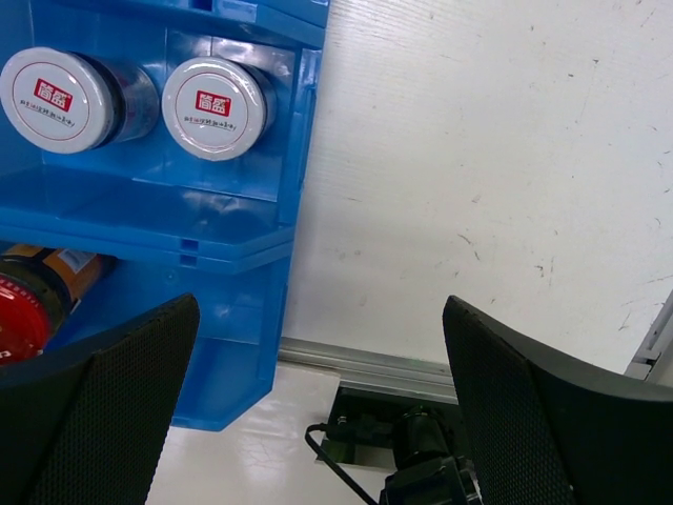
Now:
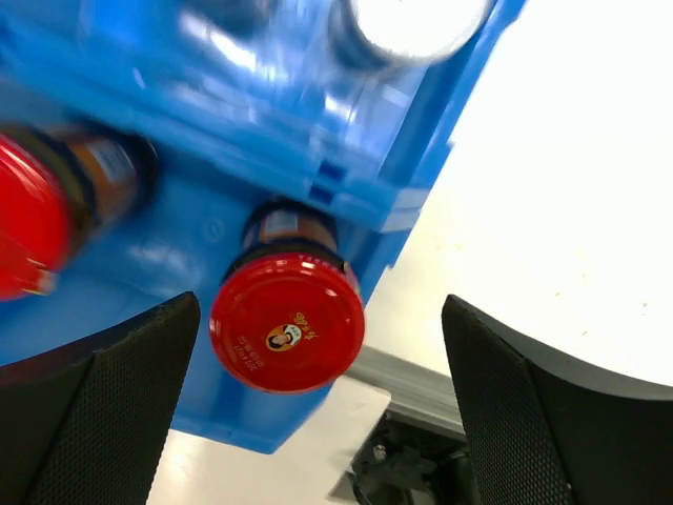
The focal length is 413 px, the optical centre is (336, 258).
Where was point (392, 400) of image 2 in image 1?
[342, 379]
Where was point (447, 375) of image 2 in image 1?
[385, 352]
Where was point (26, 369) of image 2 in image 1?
on the gripper
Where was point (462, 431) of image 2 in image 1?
[412, 396]
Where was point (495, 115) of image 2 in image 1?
[355, 147]
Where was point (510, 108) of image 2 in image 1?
[366, 139]
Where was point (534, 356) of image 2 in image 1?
on the gripper
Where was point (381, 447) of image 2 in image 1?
[343, 417]
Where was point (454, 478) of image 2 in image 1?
[406, 434]
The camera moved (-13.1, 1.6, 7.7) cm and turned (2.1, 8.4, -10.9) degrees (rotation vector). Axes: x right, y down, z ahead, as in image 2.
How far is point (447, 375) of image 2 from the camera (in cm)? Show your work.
Match in image 1: (385, 352)
Lens distortion: small
Corrected for the turn = (385, 352) rotated by (-2.1, -8.4, 10.9) degrees = (305, 370)
Shift in x = 305 - 447 = -142 px
Pixels from centre = 305 - 336 = -31 px
Depth = (focal length * move right - pixels from centre * move ahead) / shift = (413 * (-13.1) - (-31) * 7.7) / (-142) = (-5410.3 - (-238.7)) / (-142) = -5171.6 / (-142) = 36.4 cm
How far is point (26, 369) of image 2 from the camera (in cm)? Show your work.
Match in image 1: it moves with the camera, so can't triangulate
Depth ~ 8.1 cm
